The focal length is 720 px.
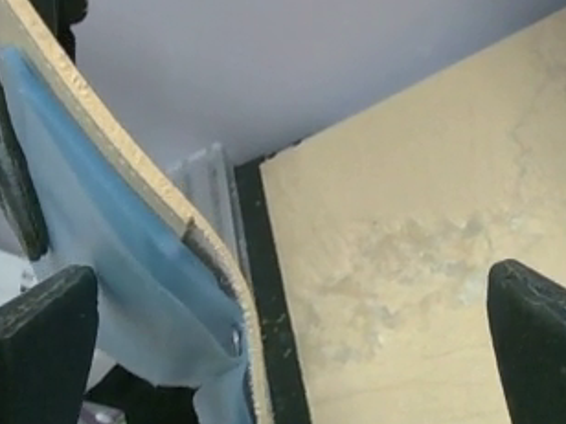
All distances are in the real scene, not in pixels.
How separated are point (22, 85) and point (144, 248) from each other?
3.8cm

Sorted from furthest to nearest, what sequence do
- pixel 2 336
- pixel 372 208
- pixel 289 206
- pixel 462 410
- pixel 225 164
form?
pixel 225 164
pixel 289 206
pixel 372 208
pixel 462 410
pixel 2 336

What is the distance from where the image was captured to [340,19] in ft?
2.180

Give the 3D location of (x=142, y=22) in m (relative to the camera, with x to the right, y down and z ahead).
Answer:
(-0.126, -0.170, 0.645)

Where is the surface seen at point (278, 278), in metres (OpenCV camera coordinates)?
(-0.004, 0.058, 0.638)

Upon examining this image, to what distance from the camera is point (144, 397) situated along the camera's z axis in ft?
1.567

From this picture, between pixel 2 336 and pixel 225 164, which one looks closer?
pixel 2 336

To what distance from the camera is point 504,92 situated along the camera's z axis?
631mm

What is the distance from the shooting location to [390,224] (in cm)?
61.1

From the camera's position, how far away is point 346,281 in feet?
1.970

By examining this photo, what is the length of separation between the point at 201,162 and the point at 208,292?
0.655 metres

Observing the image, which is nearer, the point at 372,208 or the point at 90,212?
the point at 90,212

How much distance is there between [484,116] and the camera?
24.66 inches

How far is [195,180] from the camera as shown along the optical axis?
760 mm

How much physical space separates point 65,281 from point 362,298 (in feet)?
1.526

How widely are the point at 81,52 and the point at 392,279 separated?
1.149 feet

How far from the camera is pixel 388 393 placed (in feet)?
1.722

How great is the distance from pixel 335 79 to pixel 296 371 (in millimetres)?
295

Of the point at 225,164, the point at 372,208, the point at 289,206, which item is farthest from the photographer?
the point at 225,164

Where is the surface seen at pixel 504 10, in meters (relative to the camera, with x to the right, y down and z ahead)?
(0.209, -0.191, 0.673)

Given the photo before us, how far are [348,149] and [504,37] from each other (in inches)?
7.44

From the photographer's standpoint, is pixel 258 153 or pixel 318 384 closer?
pixel 318 384

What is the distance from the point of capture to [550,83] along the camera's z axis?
611mm
